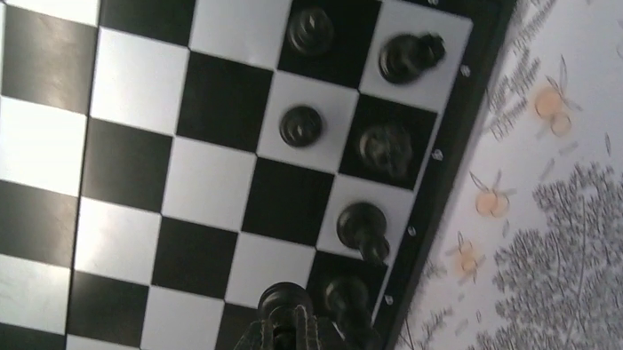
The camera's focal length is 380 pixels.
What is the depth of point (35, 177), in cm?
14.6
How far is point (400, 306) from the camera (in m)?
0.16
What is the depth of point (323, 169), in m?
0.15
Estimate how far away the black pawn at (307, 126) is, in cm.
14.1
